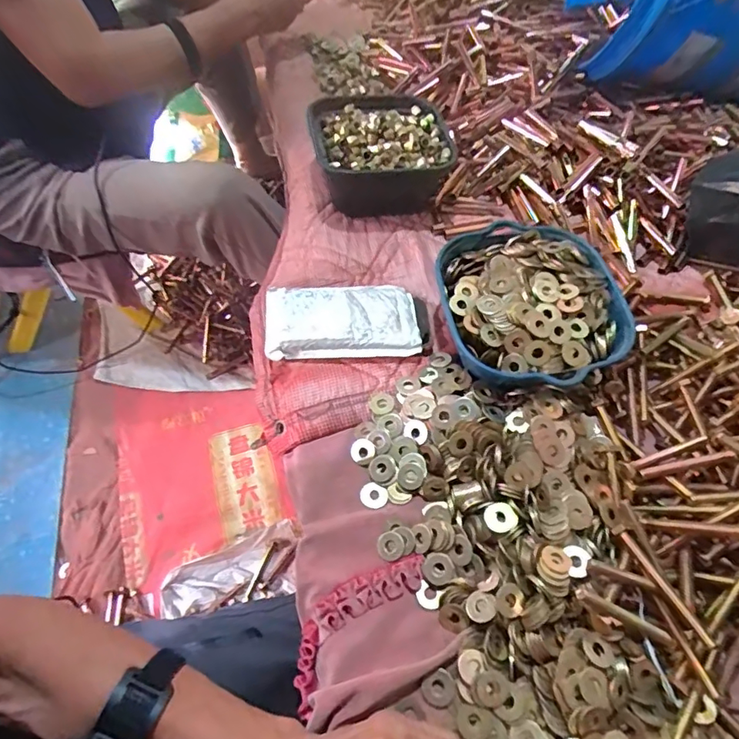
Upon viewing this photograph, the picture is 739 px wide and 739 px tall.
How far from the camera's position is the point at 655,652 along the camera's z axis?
40.7cm

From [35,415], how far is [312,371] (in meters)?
0.759

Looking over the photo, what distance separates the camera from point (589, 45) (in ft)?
2.423

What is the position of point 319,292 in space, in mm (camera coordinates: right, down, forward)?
(-56, -86, 573)

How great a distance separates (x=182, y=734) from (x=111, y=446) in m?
0.733

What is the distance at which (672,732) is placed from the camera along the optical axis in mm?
382

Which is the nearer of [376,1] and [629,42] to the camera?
[629,42]

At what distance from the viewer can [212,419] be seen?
1.014 metres

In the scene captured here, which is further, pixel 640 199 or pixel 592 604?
pixel 640 199

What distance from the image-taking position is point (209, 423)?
1.010 m

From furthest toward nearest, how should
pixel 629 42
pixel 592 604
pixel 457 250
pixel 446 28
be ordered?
pixel 446 28 → pixel 629 42 → pixel 457 250 → pixel 592 604

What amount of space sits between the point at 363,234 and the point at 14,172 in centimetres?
55.6

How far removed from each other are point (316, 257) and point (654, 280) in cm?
41.6

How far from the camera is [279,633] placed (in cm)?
45.5

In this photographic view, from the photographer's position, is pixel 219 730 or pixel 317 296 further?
pixel 317 296

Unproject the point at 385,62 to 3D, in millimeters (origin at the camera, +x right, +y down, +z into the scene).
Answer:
(26, -510, 848)

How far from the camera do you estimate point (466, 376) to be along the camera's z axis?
522 mm

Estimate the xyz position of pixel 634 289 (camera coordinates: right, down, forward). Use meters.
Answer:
(0.310, -0.093, 0.596)

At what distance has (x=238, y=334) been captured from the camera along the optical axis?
108.5cm

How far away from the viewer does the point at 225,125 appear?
1.195 meters

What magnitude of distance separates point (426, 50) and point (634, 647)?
2.853ft

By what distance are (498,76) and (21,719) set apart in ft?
3.082

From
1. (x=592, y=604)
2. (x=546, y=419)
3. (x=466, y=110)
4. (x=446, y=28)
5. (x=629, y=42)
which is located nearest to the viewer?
(x=592, y=604)
